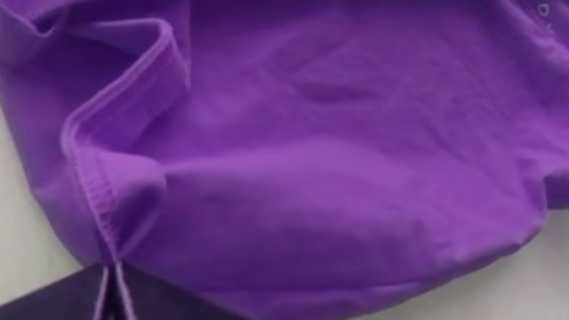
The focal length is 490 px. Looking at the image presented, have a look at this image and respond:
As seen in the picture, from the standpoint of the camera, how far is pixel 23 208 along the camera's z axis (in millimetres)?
156

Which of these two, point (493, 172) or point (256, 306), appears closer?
point (256, 306)

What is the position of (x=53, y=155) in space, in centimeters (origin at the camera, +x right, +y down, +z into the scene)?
(-8.2, -0.2, 16.0)

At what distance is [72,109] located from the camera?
0.167 meters

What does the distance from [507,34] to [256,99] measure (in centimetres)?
20.2

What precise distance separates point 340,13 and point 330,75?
0.123 feet

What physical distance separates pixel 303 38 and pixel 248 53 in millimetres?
31

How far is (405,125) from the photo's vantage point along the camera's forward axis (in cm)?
24.1

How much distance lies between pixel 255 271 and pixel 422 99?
0.134 metres

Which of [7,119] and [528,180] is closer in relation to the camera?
[7,119]

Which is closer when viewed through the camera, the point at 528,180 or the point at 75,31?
the point at 75,31

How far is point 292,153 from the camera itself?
0.654 ft

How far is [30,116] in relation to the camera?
15.9cm

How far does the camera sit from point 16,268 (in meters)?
0.150

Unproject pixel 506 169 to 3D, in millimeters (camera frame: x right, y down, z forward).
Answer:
(134, 6, 268)

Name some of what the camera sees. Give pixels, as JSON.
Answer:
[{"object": "hem", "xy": [104, 181]}]

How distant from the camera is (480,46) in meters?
0.291

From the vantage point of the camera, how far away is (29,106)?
0.159 meters
